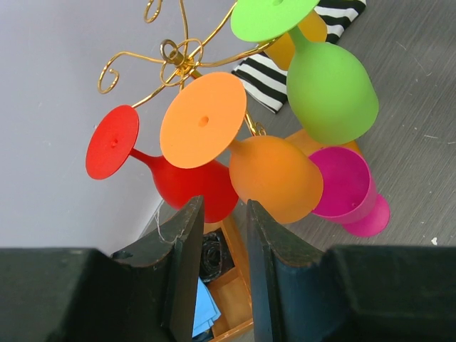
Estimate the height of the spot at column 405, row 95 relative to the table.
0.0 cm
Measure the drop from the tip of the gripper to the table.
34.6 cm
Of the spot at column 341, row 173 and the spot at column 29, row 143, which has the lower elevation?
the spot at column 341, row 173
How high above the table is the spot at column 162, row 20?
22.7 cm
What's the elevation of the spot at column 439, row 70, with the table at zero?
0.0 cm
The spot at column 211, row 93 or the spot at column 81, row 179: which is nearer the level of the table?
the spot at column 81, row 179
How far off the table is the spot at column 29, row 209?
25.8 cm
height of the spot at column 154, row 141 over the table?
9.8 cm
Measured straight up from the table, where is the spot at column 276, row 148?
25.6 cm
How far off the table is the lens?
46.1 cm
